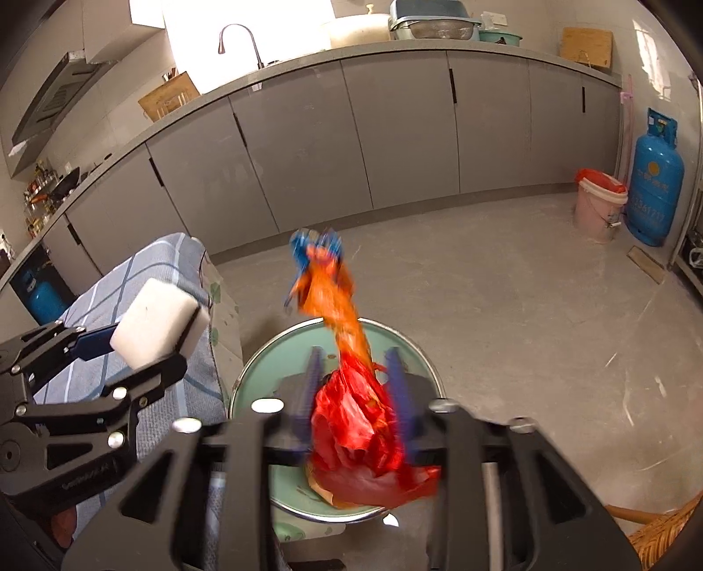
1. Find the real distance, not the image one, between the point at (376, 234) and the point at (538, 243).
Roughly 68.9 cm.
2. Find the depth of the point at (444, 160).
Roughly 99.4 cm.
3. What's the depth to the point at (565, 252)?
Roughly 82.3 cm.
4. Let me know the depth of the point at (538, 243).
Roughly 88.9 cm.
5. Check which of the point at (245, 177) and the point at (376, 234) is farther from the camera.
The point at (376, 234).
